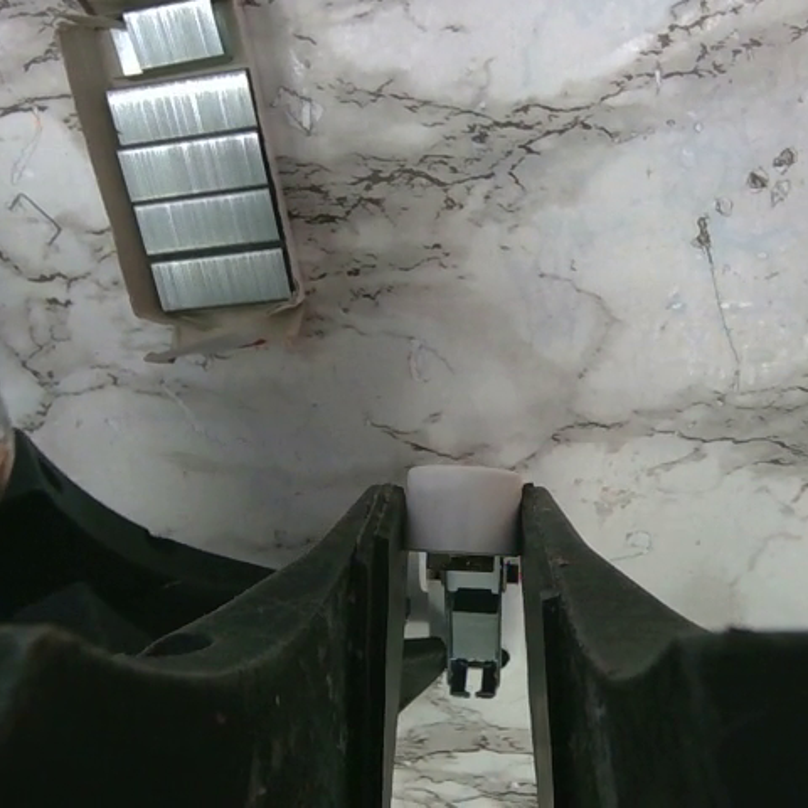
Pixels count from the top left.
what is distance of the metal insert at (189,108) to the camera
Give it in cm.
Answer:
Estimated at 16.3cm.
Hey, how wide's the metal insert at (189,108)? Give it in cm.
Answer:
Around 1.2cm across.
